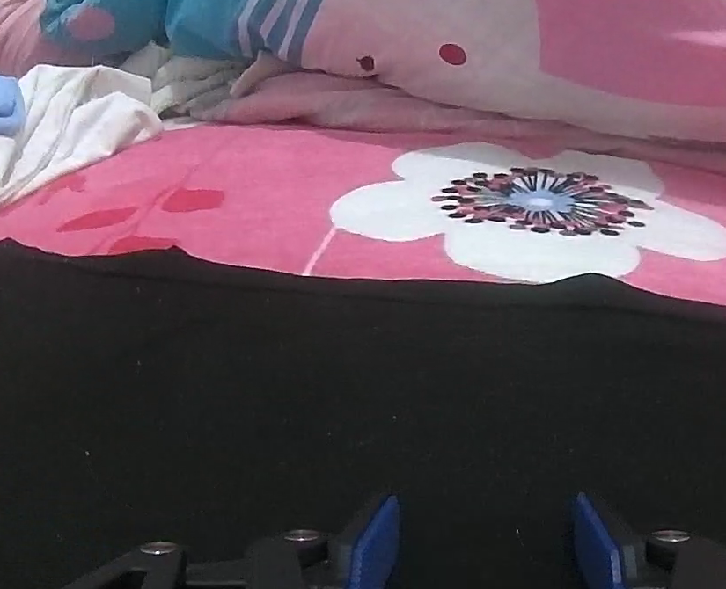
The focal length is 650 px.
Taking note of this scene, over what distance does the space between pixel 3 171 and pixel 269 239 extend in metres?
0.29

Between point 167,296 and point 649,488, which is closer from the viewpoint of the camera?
point 649,488

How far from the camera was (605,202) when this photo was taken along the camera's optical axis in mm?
394

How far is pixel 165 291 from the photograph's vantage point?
27.9 centimetres

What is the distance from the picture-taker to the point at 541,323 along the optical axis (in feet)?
0.76

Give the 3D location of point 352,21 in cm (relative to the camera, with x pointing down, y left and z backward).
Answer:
(-21.4, 1.5, -48.8)

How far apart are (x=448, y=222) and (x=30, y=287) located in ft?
0.74

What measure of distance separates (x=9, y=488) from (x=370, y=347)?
0.13 meters

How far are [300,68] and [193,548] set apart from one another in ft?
1.76

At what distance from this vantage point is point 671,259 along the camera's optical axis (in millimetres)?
313

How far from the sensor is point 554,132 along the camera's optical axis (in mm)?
484

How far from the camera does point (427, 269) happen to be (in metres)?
0.31

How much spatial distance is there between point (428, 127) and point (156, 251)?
0.28 meters

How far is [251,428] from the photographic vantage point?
18.8 centimetres

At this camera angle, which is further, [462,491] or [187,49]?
[187,49]

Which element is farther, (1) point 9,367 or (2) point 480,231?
(2) point 480,231

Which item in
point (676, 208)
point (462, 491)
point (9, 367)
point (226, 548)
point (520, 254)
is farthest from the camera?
point (676, 208)

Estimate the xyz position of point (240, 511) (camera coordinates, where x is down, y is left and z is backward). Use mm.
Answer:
(53, 32, -156)

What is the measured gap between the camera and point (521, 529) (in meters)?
0.14

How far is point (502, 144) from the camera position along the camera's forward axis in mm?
499

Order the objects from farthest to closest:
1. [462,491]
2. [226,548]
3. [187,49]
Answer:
[187,49] → [462,491] → [226,548]

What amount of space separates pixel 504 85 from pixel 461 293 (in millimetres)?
255

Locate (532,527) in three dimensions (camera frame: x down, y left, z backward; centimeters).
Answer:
(5.5, -3.9, -14.4)
